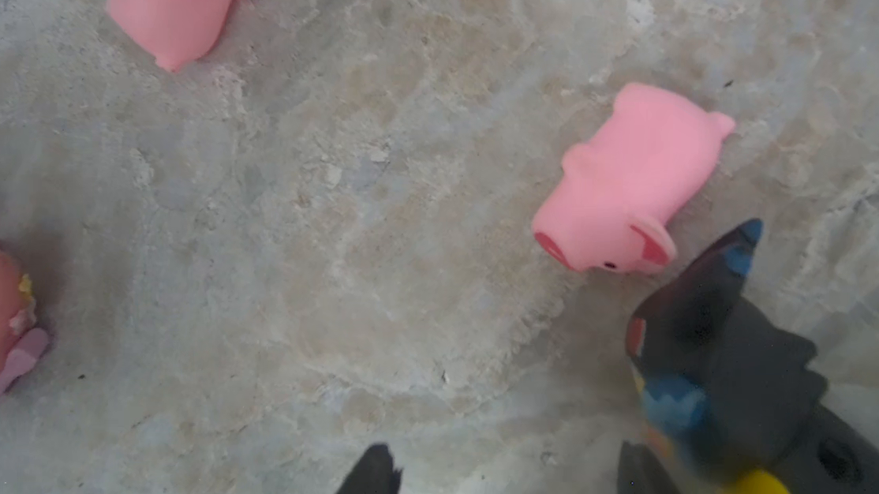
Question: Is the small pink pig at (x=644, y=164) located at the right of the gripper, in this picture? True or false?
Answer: True

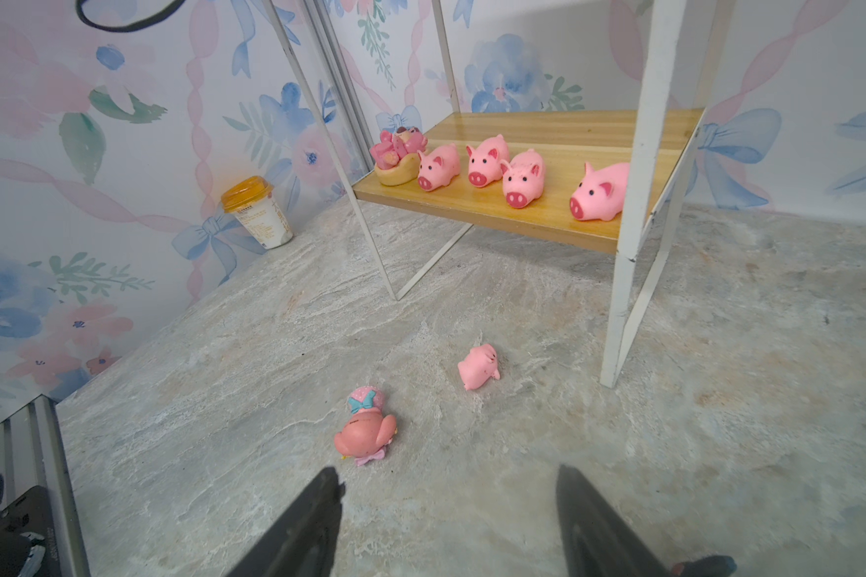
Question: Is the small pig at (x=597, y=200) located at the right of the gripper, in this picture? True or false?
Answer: True

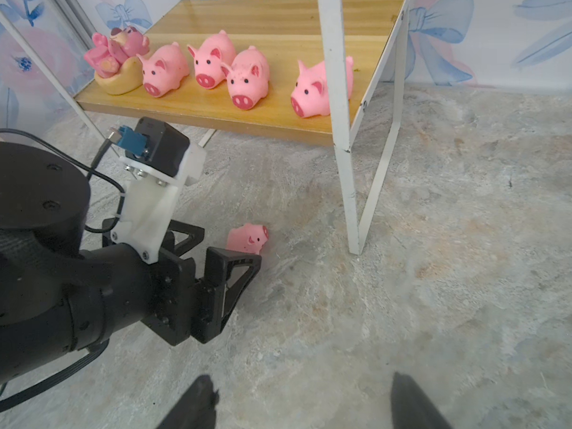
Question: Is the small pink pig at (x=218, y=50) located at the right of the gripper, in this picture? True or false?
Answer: False

